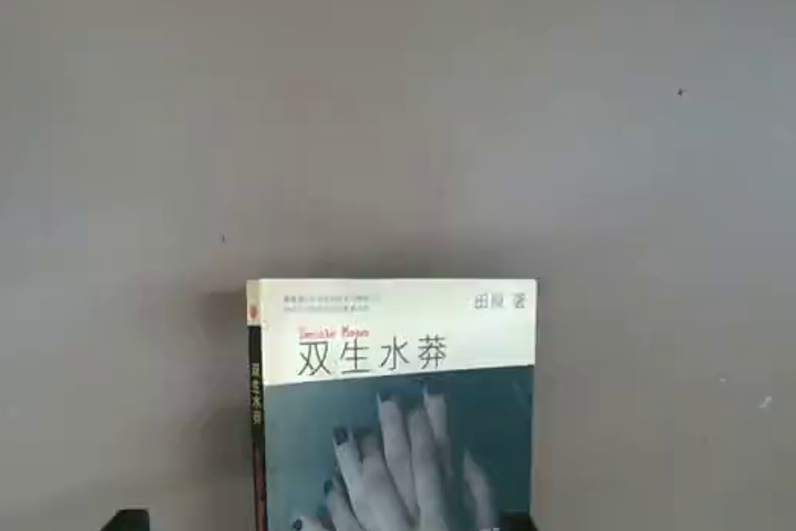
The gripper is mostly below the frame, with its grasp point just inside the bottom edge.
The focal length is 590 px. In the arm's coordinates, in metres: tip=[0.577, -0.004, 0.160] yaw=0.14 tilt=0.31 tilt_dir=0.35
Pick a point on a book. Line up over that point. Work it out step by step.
Book: at (392, 385)
Going straight down, the gripper lands at: (265, 421)
Error right in the image ≈ 0.067 m
Error up in the image ≈ 0.012 m
Image right, in the arm's axes = (cos(yaw), sin(yaw)) = (cos(0.14), sin(0.14)) = (0.990, 0.140)
Image up, in the arm's axes = (-sin(yaw), cos(yaw)) = (-0.140, 0.990)
Move = error right × image right + error up × image up = 0.067 × (0.990, 0.140) + 0.012 × (-0.140, 0.990) = (0.065, 0.021) m
Goal = tip + move = (0.577, -0.004) + (0.065, 0.021) = (0.642, 0.017) m
Distance to move = √(0.065² + 0.021²) = 0.068 m
Lined up before the move (within 0.02 m)? 0.068 ≥ 0.02, so no
